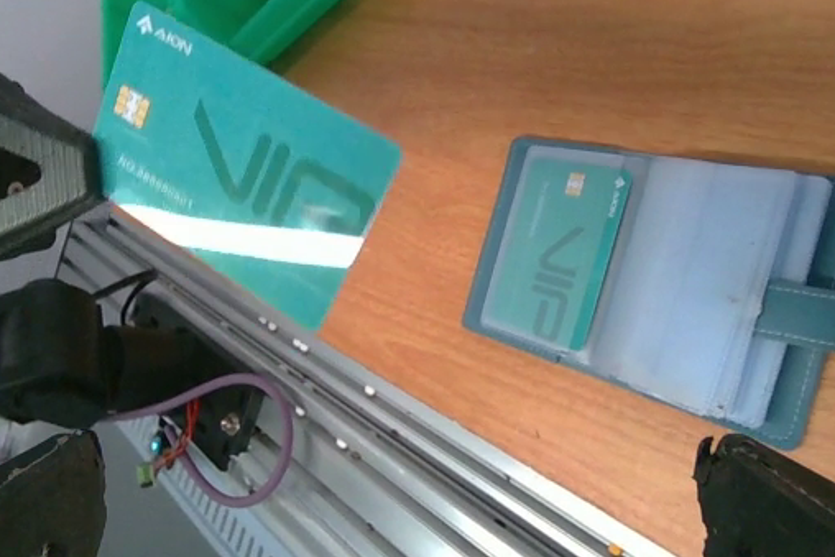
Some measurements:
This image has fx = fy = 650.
1. Is the holder at pixel (727, 294) closer to the image's left edge than to its right edge?
no
2. If the camera wanted to lean toward the holder at pixel (727, 294), which way would it lean, right or left?
right
